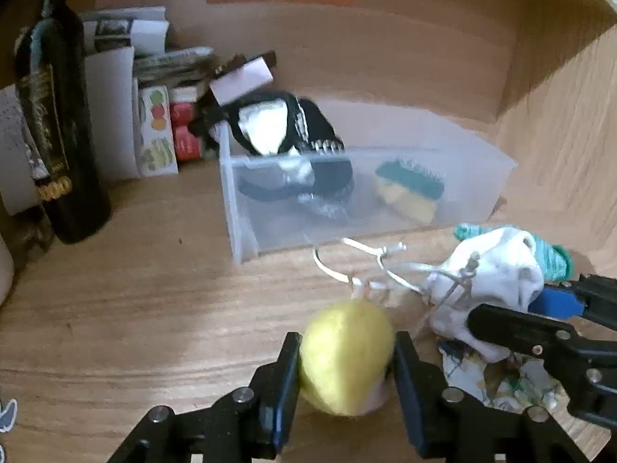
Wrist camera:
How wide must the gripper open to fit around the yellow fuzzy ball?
3.2 cm
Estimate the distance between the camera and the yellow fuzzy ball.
9.9 cm
